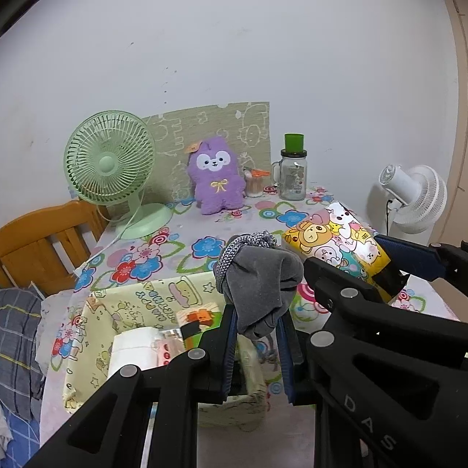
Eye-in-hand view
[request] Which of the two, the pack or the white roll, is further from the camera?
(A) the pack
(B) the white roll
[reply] B
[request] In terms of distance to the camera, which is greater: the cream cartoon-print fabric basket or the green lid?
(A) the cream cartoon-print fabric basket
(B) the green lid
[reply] B
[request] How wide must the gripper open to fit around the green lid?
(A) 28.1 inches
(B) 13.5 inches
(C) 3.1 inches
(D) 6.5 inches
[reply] C
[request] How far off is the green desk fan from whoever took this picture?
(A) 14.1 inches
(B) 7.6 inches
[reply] A
